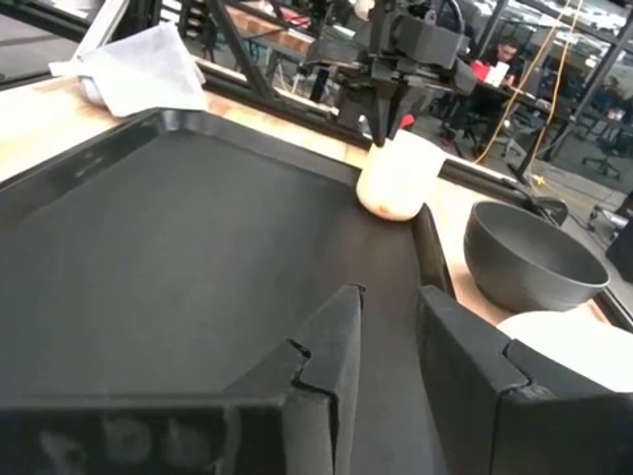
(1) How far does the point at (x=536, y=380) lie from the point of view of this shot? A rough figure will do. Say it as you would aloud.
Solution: six centimetres
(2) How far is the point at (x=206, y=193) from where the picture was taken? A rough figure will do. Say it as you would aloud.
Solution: forty-four centimetres
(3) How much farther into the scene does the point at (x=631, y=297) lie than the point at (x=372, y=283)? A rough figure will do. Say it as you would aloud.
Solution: two hundred fifty-two centimetres
